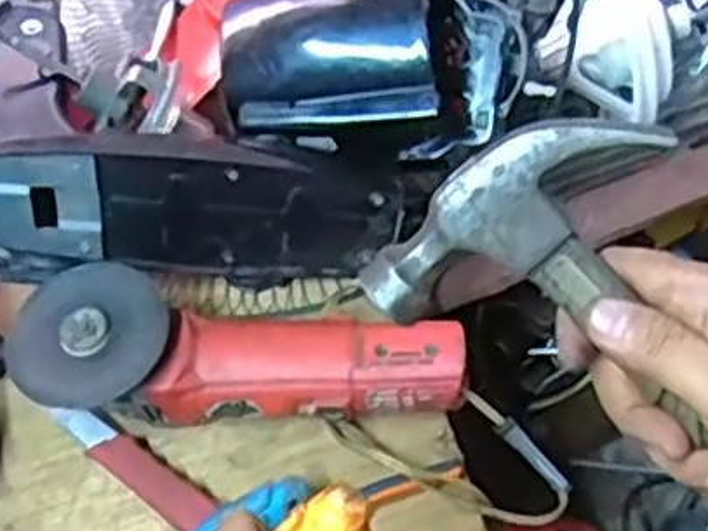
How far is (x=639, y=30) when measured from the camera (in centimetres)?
85.5

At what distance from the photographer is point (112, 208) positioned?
2.262 ft

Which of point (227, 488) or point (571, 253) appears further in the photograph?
point (227, 488)

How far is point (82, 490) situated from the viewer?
0.703 m

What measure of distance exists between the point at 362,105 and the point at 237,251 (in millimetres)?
135

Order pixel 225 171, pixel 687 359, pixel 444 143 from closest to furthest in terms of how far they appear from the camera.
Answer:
pixel 687 359, pixel 225 171, pixel 444 143

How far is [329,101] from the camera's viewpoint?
0.686m

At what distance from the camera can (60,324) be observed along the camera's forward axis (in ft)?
2.185

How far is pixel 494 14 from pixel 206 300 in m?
0.288

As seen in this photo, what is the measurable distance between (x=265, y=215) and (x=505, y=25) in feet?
0.696

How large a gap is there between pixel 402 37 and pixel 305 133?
0.089 metres

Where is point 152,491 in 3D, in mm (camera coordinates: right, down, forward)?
(-129, 146, 682)

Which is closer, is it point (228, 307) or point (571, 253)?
point (571, 253)

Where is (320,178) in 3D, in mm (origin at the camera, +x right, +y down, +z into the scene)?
(-21, -57, 695)

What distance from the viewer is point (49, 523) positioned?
27.40 inches

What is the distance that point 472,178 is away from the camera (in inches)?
13.24

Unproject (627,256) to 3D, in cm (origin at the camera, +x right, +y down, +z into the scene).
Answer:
(9.2, -0.3, 34.6)

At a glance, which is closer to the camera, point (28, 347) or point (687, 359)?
point (687, 359)

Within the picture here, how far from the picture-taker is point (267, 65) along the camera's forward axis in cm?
68.6

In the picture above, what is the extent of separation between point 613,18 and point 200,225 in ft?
1.341

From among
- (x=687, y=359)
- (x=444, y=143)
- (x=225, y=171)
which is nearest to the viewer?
(x=687, y=359)

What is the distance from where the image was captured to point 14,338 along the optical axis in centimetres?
67.2

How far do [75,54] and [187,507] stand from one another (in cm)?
36.9
